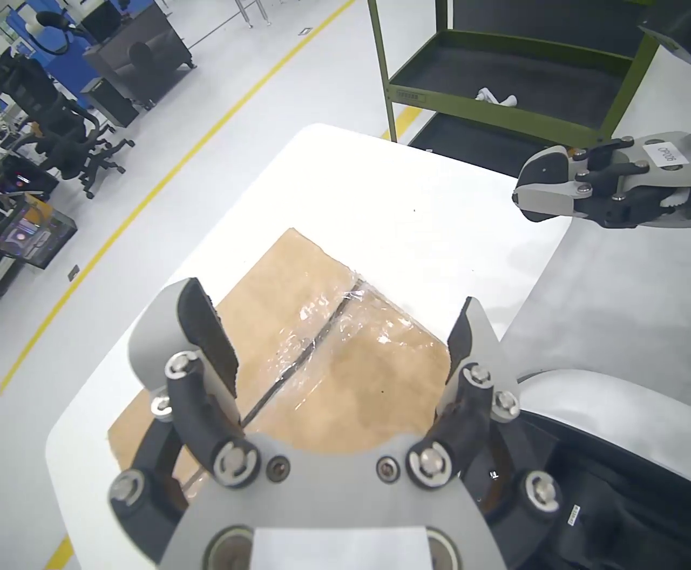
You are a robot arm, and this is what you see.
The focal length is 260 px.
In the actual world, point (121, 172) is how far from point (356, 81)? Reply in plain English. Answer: approx 7.4 ft
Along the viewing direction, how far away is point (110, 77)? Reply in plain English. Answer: Around 8.1 ft.
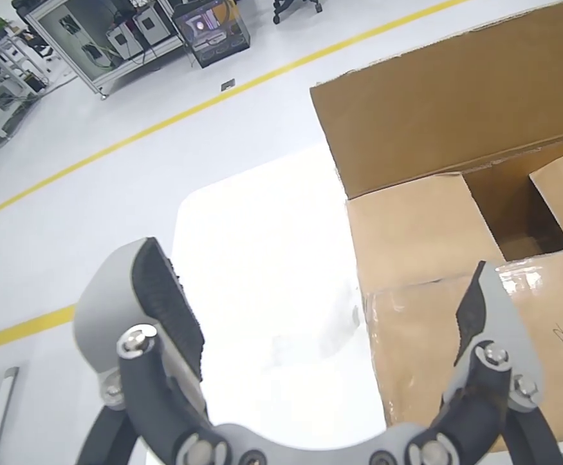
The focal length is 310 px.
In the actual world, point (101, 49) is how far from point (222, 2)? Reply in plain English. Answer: approx 4.5 ft
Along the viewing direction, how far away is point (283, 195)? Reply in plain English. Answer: Around 2.0 ft.
